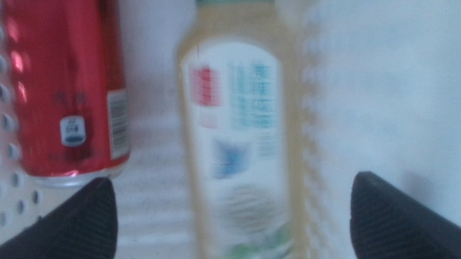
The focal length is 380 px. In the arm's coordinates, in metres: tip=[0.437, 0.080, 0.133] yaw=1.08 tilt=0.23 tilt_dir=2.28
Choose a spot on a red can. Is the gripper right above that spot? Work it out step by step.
Red can: at (63, 64)
Where the gripper would land: (219, 158)
Offset right in the picture ≈ -0.067 m
Offset up in the picture ≈ 0.043 m
Picture right, in the arm's axes = (cos(yaw), sin(yaw)) = (cos(1.08), sin(1.08)) = (0.471, 0.882)
Picture up, in the arm's axes = (-sin(yaw), cos(yaw)) = (-0.882, 0.471)
Move = offset right × picture right + offset up × picture up = -0.067 × (0.471, 0.882) + 0.043 × (-0.882, 0.471) = (-0.069, -0.039) m
New position = tip + move = (0.437, 0.080) + (-0.069, -0.039) = (0.368, 0.041) m
Distance to move = √((-0.069)² + (-0.039)²) = 0.079 m
Lined up (within 0.02 m)? 0.079 ≥ 0.02, so no
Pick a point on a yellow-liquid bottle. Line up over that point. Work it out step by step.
Yellow-liquid bottle: at (237, 115)
Where the gripper would land: (219, 158)
Offset right in the picture ≈ 0.008 m
Offset up in the picture ≈ 0.020 m
Picture right, in the arm's axes = (cos(yaw), sin(yaw)) = (cos(1.08), sin(1.08)) = (0.471, 0.882)
Picture up, in the arm's axes = (-sin(yaw), cos(yaw)) = (-0.882, 0.471)
Move = offset right × picture right + offset up × picture up = 0.008 × (0.471, 0.882) + 0.020 × (-0.882, 0.471) = (-0.014, 0.016) m
New position = tip + move = (0.437, 0.080) + (-0.014, 0.016) = (0.423, 0.096) m
Distance to move = √((-0.014)² + 0.016²) = 0.021 m
Already lined up (within 0.02 m)? 0.021 ≥ 0.02, so no
